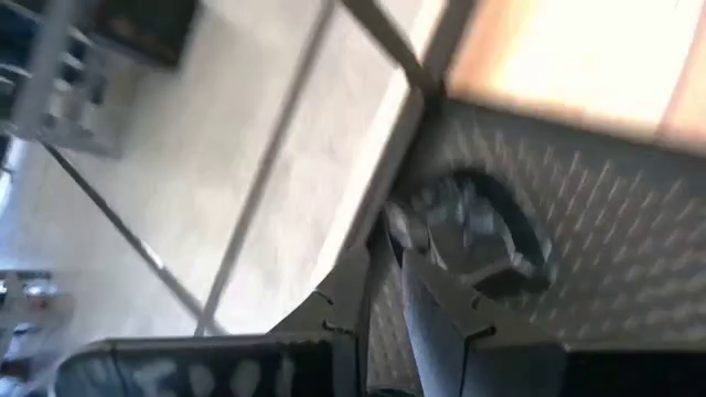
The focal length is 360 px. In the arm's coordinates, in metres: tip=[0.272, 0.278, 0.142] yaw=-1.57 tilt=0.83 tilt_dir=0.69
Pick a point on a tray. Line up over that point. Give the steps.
Tray: at (629, 210)
Where the gripper would land: (501, 279)
Gap right in the image ≈ 0.069 m
Gap up in the image ≈ 0.035 m
Image right, in the arm's axes = (cos(yaw), sin(yaw)) = (cos(-1.57), sin(-1.57)) = (0.001, -1.000)
Image up, in the arm's axes = (-sin(yaw), cos(yaw)) = (1.000, 0.001)
Move = gap right × image right + gap up × image up = 0.069 × (0.001, -1.000) + 0.035 × (1.000, 0.001) = (0.035, -0.069) m
Goal = tip + move = (0.272, 0.278) + (0.035, -0.069) = (0.307, 0.209) m
Distance to move = √(0.035² + (-0.069)²) = 0.077 m
Lined up to begin with (within 0.02 m)? 0.077 ≥ 0.02, so no
